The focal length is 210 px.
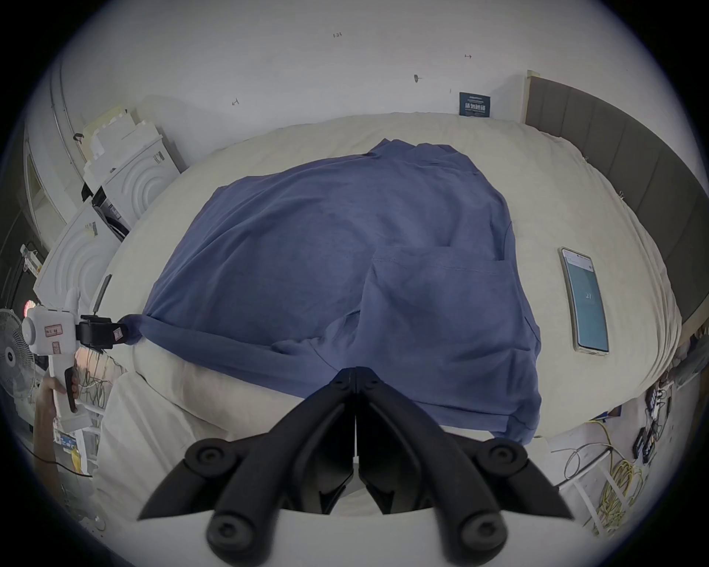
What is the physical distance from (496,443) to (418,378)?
0.117 m

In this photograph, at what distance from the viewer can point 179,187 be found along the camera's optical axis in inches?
26.87

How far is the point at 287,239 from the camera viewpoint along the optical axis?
304 mm

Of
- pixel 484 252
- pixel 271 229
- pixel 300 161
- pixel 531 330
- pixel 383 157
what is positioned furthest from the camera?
pixel 300 161

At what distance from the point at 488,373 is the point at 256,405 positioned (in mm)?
231

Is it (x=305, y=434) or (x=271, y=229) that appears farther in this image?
(x=271, y=229)

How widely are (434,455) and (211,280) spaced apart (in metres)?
0.349

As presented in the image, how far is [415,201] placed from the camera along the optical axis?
0.308m

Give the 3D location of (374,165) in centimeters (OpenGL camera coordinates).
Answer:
(4.0, 23.4, -37.1)

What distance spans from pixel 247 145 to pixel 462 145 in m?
0.909

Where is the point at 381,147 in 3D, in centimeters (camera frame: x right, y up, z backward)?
(5.5, 28.2, -37.2)

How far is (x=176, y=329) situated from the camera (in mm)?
234

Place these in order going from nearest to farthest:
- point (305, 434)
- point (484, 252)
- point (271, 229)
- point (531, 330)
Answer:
1. point (305, 434)
2. point (531, 330)
3. point (484, 252)
4. point (271, 229)

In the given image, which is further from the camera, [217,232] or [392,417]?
[217,232]

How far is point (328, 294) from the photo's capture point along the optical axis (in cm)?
24.1

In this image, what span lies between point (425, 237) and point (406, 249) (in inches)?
1.61

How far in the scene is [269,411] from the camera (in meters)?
0.182

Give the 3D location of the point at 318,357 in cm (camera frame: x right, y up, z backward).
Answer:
(-3.5, -7.0, -19.2)

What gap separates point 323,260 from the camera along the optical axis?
27.1 centimetres

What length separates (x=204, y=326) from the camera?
0.785ft

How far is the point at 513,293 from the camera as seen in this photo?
0.189 m

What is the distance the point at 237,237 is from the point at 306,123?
0.863 metres

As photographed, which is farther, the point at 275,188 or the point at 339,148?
the point at 339,148
